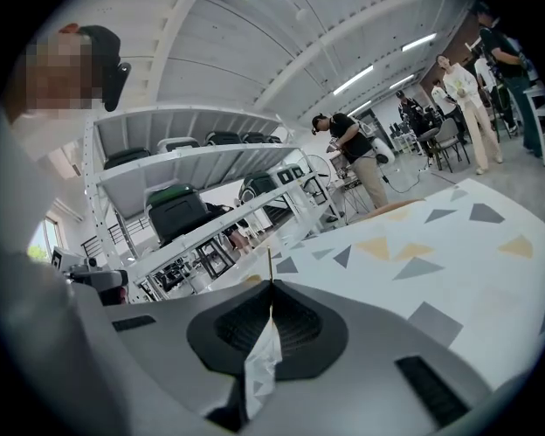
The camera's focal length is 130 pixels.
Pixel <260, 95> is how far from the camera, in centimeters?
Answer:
202.8 centimeters
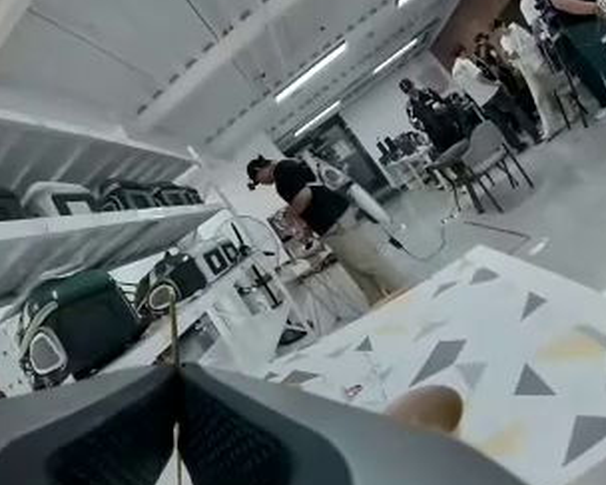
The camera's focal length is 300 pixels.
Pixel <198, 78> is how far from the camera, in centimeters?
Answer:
264.0 centimeters
